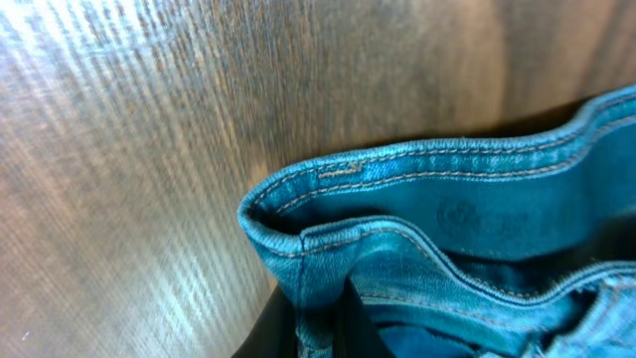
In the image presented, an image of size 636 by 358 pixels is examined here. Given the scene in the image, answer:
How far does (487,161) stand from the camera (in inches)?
3.42

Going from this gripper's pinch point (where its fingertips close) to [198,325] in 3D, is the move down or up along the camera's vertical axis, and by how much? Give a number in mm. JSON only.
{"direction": "down", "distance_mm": 21}

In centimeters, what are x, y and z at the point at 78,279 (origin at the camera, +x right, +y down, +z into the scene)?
(-7.9, 3.3, 10.5)

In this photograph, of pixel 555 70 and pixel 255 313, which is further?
pixel 255 313

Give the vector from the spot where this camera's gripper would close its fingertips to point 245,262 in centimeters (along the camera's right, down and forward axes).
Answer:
(-2.4, -0.6, 1.3)

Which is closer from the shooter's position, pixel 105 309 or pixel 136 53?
pixel 136 53

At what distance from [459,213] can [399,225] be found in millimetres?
20

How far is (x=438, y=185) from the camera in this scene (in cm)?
9.1

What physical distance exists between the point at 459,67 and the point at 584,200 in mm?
57

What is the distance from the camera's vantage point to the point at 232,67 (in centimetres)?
7.9

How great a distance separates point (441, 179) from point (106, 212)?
98 mm

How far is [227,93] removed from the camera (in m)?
0.082

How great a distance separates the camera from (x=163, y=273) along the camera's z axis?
0.107 m

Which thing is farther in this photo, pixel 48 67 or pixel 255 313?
pixel 255 313

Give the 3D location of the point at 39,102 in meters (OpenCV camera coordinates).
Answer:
(-0.069, -0.019, 0.079)

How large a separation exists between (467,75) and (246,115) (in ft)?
0.197

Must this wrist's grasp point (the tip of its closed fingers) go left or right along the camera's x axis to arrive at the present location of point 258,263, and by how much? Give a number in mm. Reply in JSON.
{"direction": "left", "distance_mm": 19}

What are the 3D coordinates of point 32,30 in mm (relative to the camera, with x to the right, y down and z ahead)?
(-64, -33, 71)

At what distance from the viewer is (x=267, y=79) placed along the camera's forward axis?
82 mm

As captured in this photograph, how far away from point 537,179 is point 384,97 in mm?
49

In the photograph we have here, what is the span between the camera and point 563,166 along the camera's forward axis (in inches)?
3.49

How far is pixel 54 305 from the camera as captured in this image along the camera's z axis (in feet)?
0.359

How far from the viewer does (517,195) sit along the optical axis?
0.300ft

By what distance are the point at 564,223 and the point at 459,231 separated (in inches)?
1.30

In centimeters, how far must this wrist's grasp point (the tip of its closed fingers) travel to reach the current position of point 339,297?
1.7
